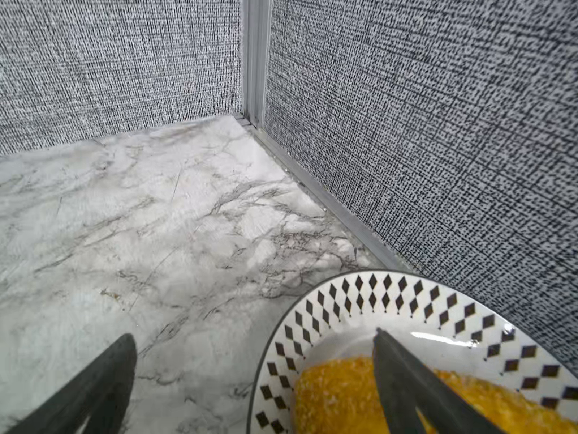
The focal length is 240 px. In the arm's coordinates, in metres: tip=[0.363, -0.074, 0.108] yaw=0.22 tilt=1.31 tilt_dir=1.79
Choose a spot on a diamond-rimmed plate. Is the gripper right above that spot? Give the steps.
Diamond-rimmed plate: pixel (387, 289)
Where the gripper would land: (254, 394)
Offset right in the image: about 0.106 m
Offset up in the image: about 0.071 m
Image right, in the arm's axes = (cos(yaw), sin(yaw)) = (cos(0.22), sin(0.22)) = (0.976, 0.218)
Image up, in the arm's axes = (-sin(yaw), cos(yaw)) = (-0.218, 0.976)
Move = offset right * image right + offset up * image up = 0.106 * (0.976, 0.218) + 0.071 * (-0.218, 0.976) = (0.088, 0.092) m
New position = tip + move = (0.363, -0.074) + (0.088, 0.092) = (0.451, 0.018) m
Distance to move = sqrt(0.088^2 + 0.092^2) = 0.127 m
Lined up (within 0.02 m)? 0.127 >= 0.02, so no
